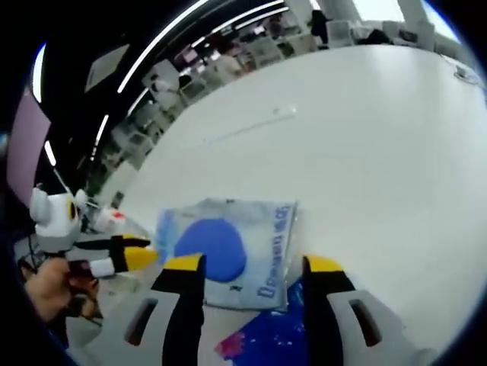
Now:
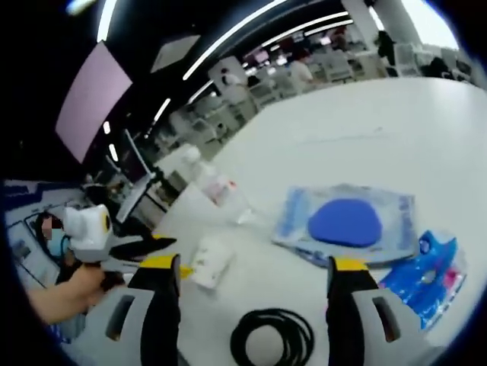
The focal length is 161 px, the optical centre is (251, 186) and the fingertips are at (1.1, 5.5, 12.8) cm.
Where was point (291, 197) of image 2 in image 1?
[160, 224]
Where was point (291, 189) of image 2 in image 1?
[162, 213]
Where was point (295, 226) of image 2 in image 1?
[167, 253]
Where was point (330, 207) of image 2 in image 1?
[193, 231]
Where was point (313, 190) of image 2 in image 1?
[181, 211]
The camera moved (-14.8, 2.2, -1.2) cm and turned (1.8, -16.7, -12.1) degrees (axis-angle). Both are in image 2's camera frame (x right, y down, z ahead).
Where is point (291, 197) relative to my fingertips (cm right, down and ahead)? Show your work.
Same point in image 1: (160, 224)
Lens distortion: too large to triangulate
Depth ≈ 26.8 cm
Right of the camera ≈ 6.7 cm
Down from the camera ≈ 2.0 cm
From the fingertips = (right, down, depth) - fingertips = (6.7, 2.0, 26.8) - (1.1, 5.5, 12.8) = (5.6, -3.5, 14.0) cm
Is that point where the fingertips would close? no
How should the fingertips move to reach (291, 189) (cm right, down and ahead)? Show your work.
Same point in image 1: (162, 213)
Lens distortion: too large to triangulate
Depth ≈ 27.8 cm
Right of the camera ≈ 7.1 cm
Down from the camera ≈ 0.6 cm
From the fingertips = (right, down, depth) - fingertips = (7.1, 0.6, 27.8) - (1.1, 5.5, 12.8) = (6.0, -4.9, 15.0) cm
Is that point where the fingertips would close? no
